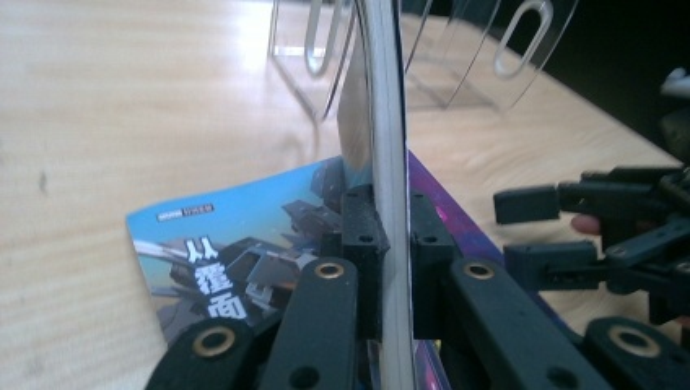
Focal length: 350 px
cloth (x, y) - No cloth in view.
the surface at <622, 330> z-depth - 57 mm.
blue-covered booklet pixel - <210, 244>
